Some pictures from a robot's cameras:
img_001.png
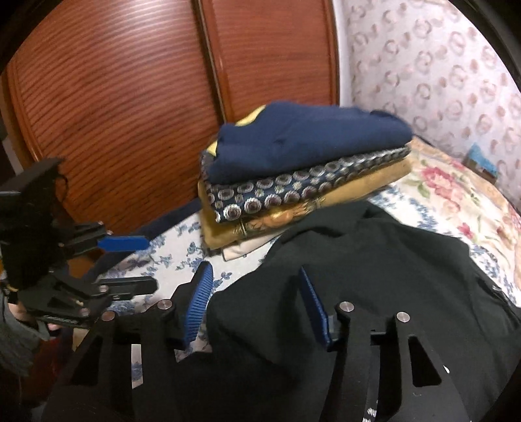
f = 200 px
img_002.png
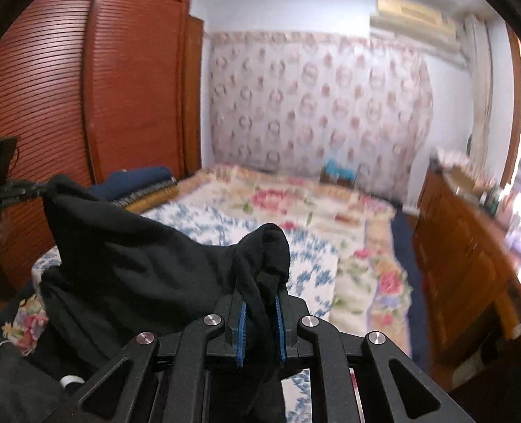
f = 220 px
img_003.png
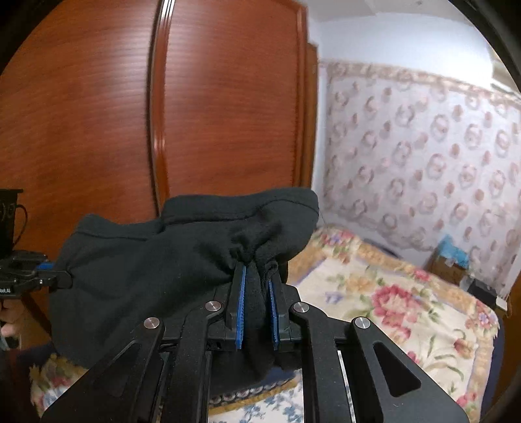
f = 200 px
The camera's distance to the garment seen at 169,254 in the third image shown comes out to 13.0 centimeters.
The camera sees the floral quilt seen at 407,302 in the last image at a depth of 64.7 centimeters.
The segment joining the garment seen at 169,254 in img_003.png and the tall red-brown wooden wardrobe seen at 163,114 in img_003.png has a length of 54.1 centimeters.
